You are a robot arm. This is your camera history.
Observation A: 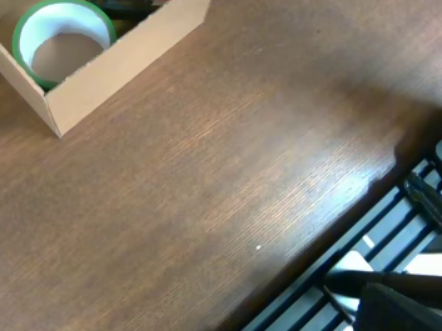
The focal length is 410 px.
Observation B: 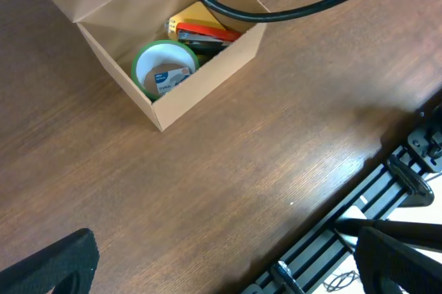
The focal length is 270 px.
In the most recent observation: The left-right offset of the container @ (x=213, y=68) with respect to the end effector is 2 centimetres left.
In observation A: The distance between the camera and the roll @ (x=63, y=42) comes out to 40 centimetres.
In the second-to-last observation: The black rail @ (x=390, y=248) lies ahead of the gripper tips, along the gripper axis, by 23 centimetres.
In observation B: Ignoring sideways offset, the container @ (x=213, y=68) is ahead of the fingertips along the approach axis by 27 centimetres.
